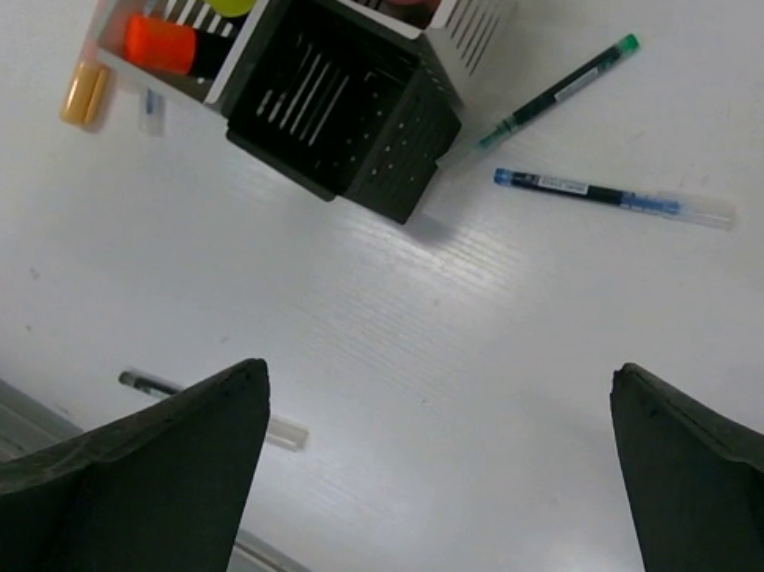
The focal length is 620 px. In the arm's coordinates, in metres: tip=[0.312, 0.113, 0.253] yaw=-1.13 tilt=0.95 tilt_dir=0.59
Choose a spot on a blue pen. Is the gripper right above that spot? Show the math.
Blue pen: pixel (694, 209)
Spot straight below the gripper: (531, 351)
Offset right in the picture ≈ 0.096 m
Offset up in the picture ≈ 0.085 m
Picture right, in the arm's axes = (cos(yaw), sin(yaw)) = (cos(-1.13), sin(-1.13)) = (0.427, -0.904)
Picture up, in the arm's axes = (-sin(yaw), cos(yaw)) = (0.904, 0.427)
Move = offset right × picture right + offset up × picture up = 0.096 × (0.427, -0.904) + 0.085 × (0.904, 0.427) = (0.118, -0.050) m
Target = tip + move = (0.312, 0.113) + (0.118, -0.050) = (0.430, 0.063) m
Length of the move = √(0.118² + (-0.050)²) = 0.128 m
Lined up (within 0.02 m)? 0.128 ≥ 0.02, so no
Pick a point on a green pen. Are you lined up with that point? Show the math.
Green pen: pixel (613, 55)
Spot straight below the gripper: (531, 351)
Offset right in the picture ≈ 0.051 m
Offset up in the picture ≈ 0.179 m
Picture right, in the arm's axes = (cos(yaw), sin(yaw)) = (cos(-1.13), sin(-1.13)) = (0.427, -0.904)
Picture up, in the arm's axes = (-sin(yaw), cos(yaw)) = (0.904, 0.427)
Move = offset right × picture right + offset up × picture up = 0.051 × (0.427, -0.904) + 0.179 × (0.904, 0.427) = (0.184, 0.030) m
Target = tip + move = (0.312, 0.113) + (0.184, 0.030) = (0.496, 0.143) m
Length of the move = √(0.184² + 0.030²) = 0.186 m
Lined up (within 0.02 m)? 0.186 ≥ 0.02, so no
